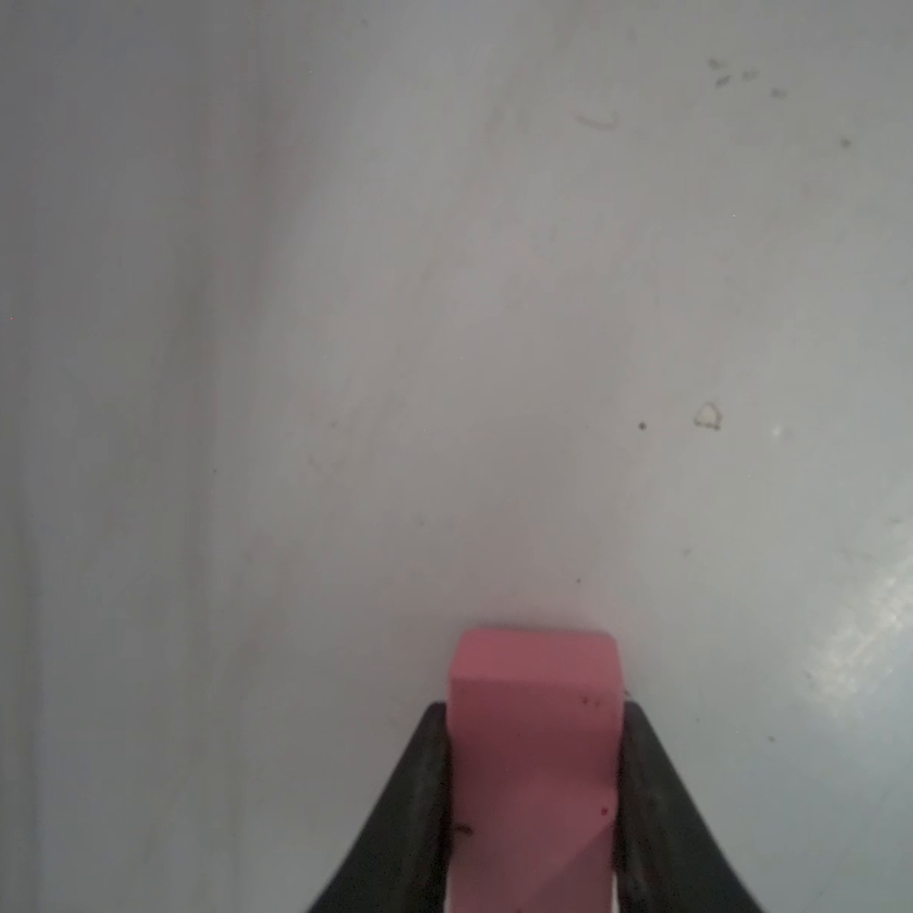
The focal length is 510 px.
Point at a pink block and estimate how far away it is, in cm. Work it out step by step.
Location: (537, 692)
Opposite edges: (453, 771), (616, 771)
Size in pixels = 616 - 453 = 163 px
Actual size ~ 2.6 cm
Distance = focal length * actual size / size in pixels = 510 * 2.6 / 163 = 8.1 cm
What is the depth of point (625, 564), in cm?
9.2
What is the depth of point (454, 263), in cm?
8.7
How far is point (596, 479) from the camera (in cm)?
9.0
